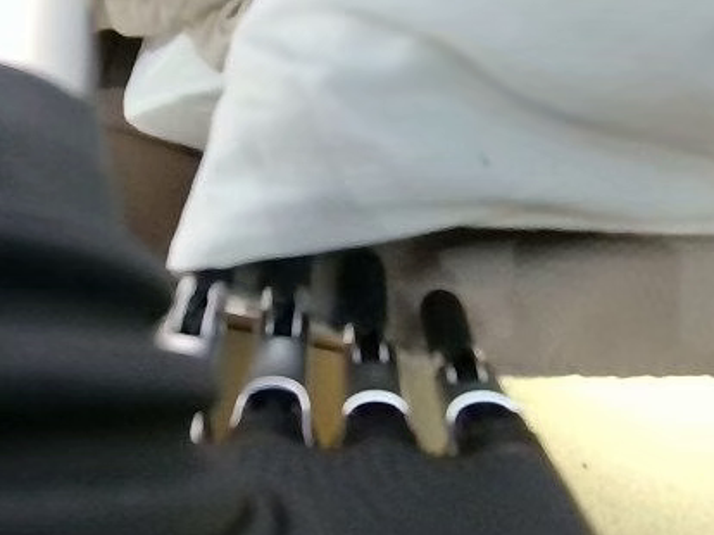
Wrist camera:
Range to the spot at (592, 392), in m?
0.56 m
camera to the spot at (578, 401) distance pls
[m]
0.57 m
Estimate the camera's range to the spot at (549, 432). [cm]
58 cm
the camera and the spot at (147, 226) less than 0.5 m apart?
no
